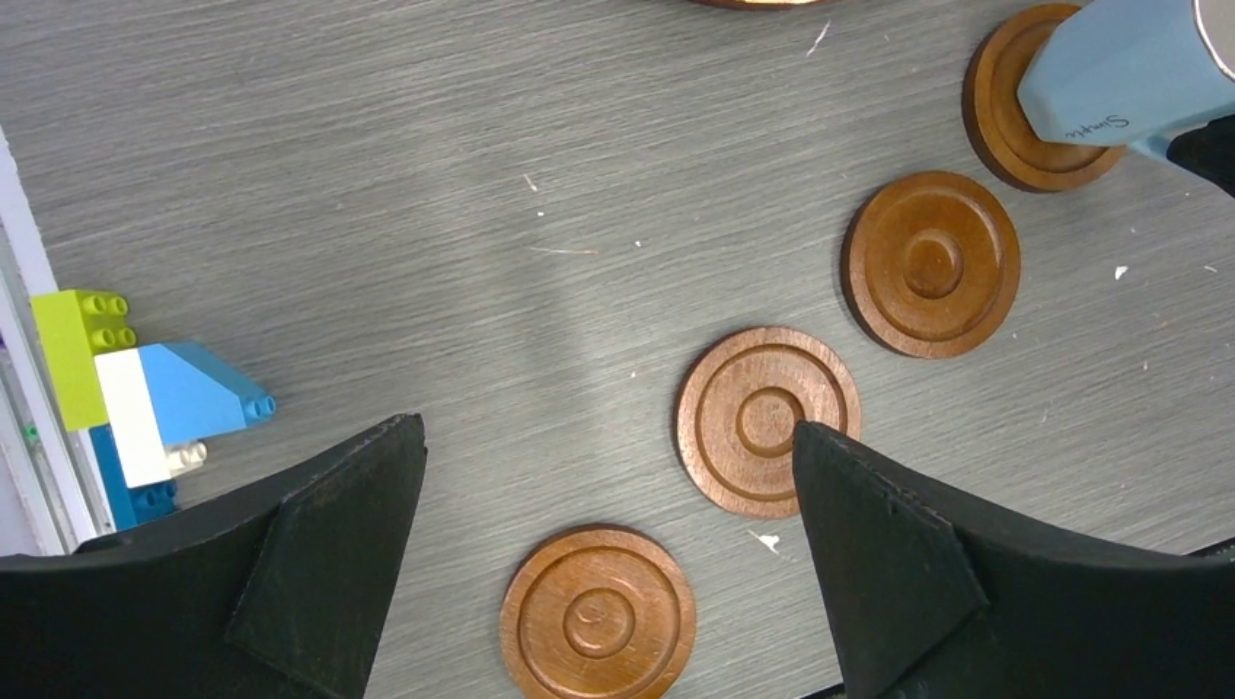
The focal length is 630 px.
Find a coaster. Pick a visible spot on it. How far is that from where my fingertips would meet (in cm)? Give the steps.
Where the fingertips would meet: at (606, 429), depth: about 14.9 cm
Coaster: at (769, 379), depth: about 35.7 cm
Forward = object depth - fingertip depth = 35.7 - 14.9 = 20.8 cm
Right of the fingertips: about 8.9 cm
Down from the fingertips: about -0.3 cm
Distance = sqrt(forward^2 + right^2 + down^2) = sqrt(20.8^2 + 8.9^2 + (-0.3)^2) = 22.6 cm
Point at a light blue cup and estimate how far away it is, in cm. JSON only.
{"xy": [1129, 79], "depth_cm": 29.3}
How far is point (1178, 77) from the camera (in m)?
0.275
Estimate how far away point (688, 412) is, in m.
0.349
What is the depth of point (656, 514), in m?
0.359
